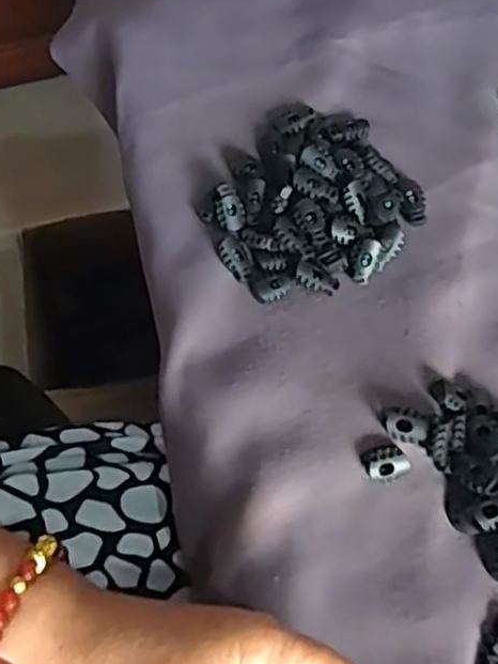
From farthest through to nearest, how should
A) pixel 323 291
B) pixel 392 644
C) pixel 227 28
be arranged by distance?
pixel 227 28
pixel 323 291
pixel 392 644

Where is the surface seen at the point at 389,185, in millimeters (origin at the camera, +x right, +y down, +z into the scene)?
(86, -94, 462)

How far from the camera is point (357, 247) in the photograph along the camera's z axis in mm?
442

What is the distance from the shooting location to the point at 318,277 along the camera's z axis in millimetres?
443

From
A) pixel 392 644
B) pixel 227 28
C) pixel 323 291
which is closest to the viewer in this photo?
pixel 392 644

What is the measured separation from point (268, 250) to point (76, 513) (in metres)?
0.19

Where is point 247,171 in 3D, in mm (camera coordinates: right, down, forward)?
(-2, -104, 462)

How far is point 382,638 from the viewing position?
1.297 ft

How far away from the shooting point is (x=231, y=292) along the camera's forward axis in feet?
1.46

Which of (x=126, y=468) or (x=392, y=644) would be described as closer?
(x=392, y=644)

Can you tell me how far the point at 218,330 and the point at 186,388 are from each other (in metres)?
0.04

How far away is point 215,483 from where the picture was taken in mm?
413

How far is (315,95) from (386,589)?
29.2cm

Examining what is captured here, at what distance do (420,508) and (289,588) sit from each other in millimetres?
78

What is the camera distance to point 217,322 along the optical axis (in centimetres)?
44.0

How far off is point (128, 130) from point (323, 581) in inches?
11.41

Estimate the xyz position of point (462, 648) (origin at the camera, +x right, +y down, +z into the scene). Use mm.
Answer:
(96, 140, 395)

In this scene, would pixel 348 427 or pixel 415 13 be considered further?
pixel 415 13

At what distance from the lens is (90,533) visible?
438 millimetres

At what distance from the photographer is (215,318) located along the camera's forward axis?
0.44 metres

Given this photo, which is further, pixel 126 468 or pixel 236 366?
pixel 126 468

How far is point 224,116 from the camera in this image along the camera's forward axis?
1.573ft

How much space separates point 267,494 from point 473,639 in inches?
4.41
